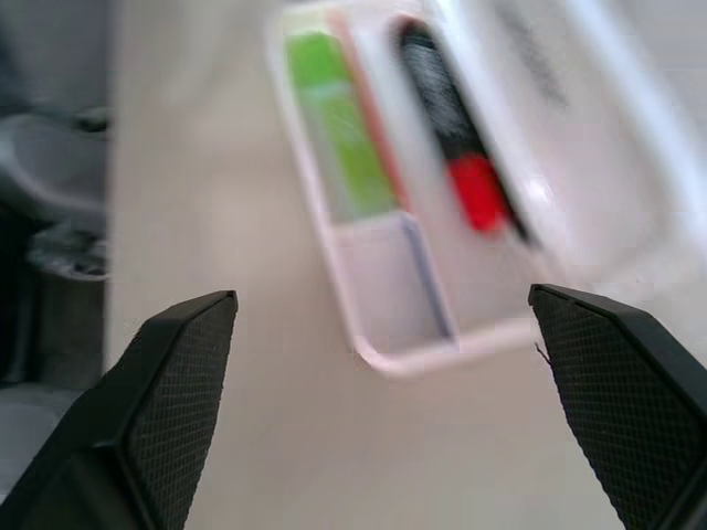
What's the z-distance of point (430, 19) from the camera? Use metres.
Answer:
0.239 metres.
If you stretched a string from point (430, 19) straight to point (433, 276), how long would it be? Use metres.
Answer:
0.147 metres.
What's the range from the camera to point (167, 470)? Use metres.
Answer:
0.064 metres.
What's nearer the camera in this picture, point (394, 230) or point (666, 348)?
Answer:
Point (666, 348).
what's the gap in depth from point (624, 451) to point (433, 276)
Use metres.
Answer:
0.127 metres.
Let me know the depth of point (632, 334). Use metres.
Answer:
0.069 metres.
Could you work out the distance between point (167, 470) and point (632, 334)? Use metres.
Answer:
0.075 metres.
